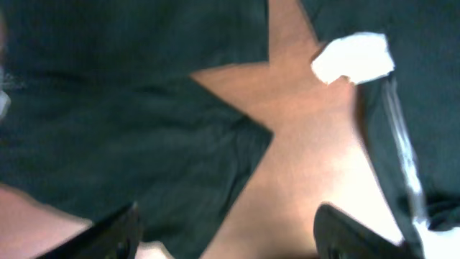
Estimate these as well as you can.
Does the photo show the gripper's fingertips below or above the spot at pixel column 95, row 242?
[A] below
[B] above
[B] above
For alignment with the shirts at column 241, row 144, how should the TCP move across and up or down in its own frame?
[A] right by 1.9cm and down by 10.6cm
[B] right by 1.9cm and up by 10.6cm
[A] right by 1.9cm and down by 10.6cm
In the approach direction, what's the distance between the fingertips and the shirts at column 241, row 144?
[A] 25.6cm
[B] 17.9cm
[A] 25.6cm
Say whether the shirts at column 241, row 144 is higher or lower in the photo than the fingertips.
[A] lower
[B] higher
[B] higher
